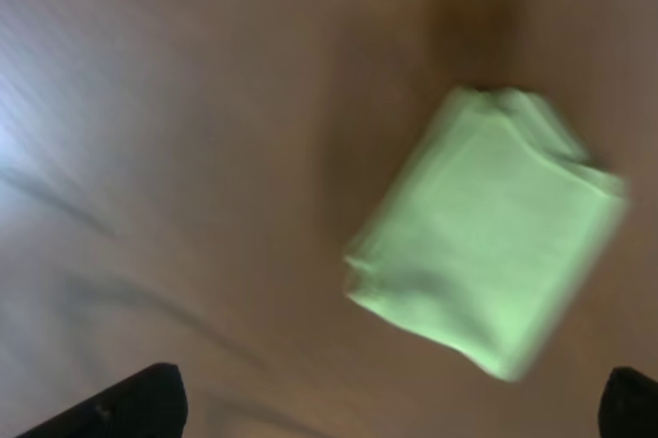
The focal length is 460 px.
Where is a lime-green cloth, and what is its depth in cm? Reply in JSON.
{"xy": [473, 253], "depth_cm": 31.7}
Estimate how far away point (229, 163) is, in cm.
24.6
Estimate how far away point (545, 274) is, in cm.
33.7
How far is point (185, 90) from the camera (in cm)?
22.8
